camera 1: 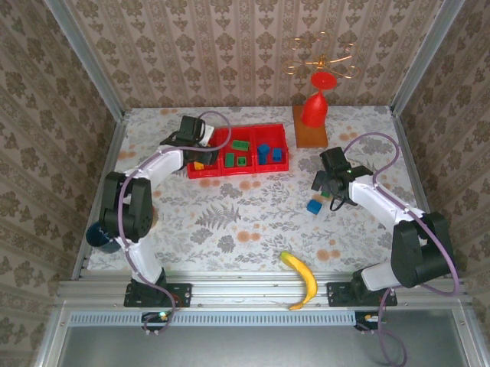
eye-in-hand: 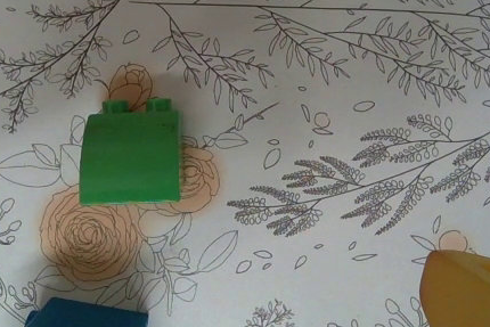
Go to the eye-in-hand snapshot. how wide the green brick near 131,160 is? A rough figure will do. roughly 3 cm
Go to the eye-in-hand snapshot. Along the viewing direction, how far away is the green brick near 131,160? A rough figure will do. roughly 14 cm
